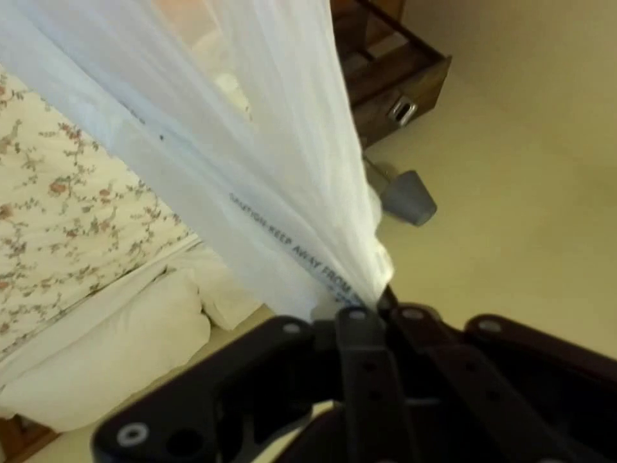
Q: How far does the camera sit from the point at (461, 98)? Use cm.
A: 258.4
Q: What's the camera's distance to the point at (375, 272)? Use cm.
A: 14.2
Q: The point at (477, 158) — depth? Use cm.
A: 232.2
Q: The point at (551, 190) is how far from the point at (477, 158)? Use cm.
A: 35.0
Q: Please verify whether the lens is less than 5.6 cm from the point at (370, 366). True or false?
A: False.
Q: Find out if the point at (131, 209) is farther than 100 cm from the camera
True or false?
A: True.
